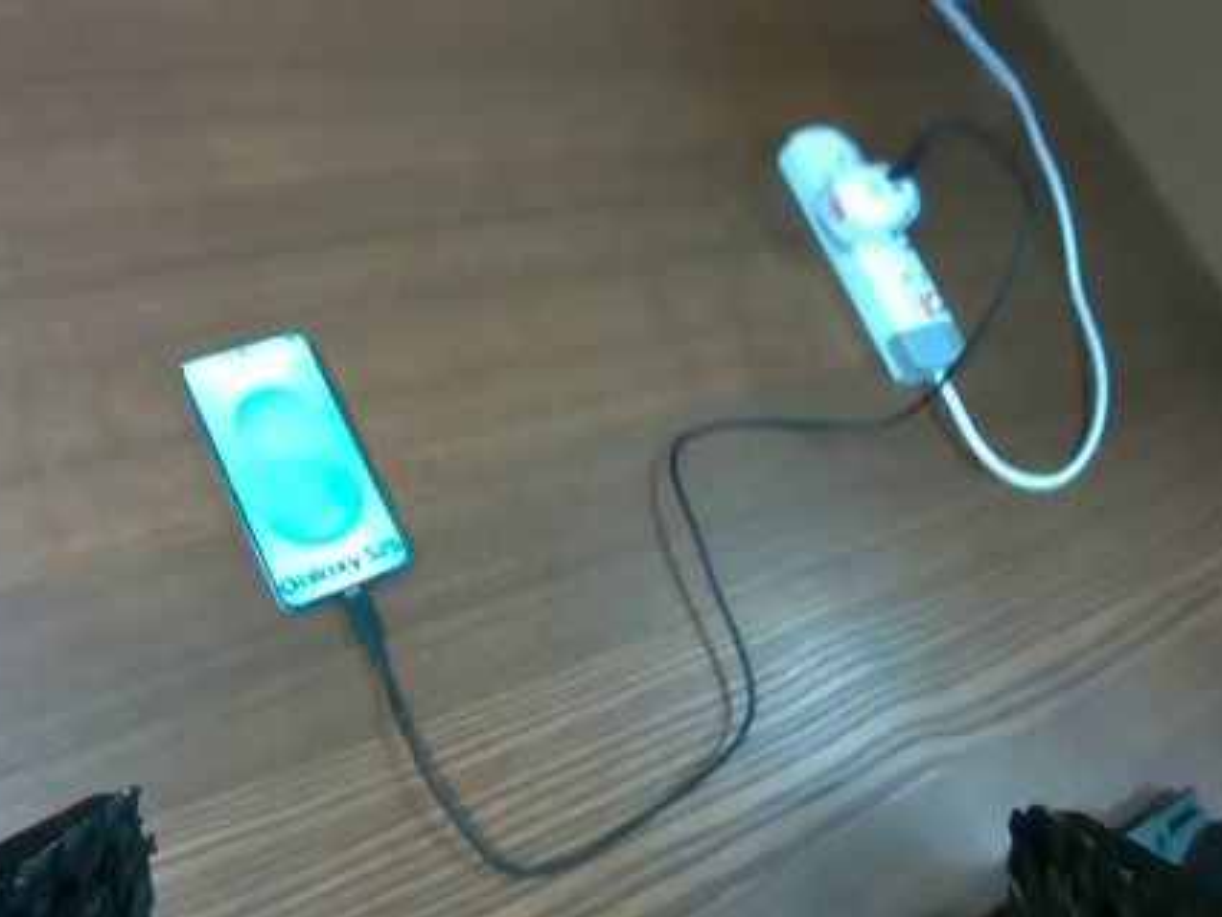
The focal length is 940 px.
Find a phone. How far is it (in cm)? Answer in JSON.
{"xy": [314, 504], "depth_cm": 47.6}
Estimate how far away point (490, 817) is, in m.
0.46
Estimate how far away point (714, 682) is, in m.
0.53
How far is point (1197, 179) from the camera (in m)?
0.85
